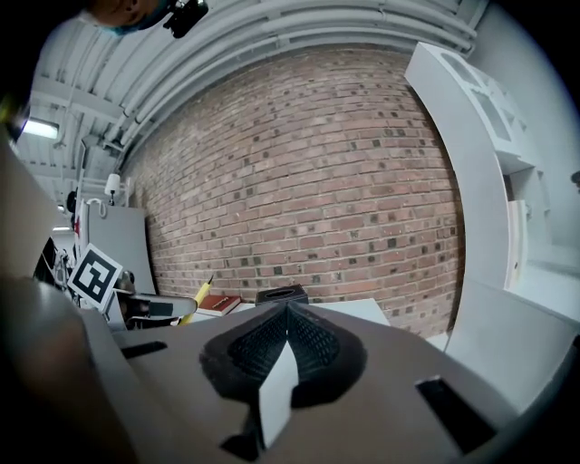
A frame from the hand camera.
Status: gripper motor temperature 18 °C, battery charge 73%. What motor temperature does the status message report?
18 °C
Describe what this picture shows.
A wide-angle gripper view shows a brick wall, white shelving on the right, pipes along the ceiling and a few items on a white surface.
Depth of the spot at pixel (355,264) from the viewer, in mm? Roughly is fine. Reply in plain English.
It's about 552 millimetres away.
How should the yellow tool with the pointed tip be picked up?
By its yellow body, avoiding the tip.
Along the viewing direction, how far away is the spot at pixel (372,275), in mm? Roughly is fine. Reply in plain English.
Looks like 535 millimetres.
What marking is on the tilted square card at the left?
It has a blocky black-and-white marker pattern with a white border.
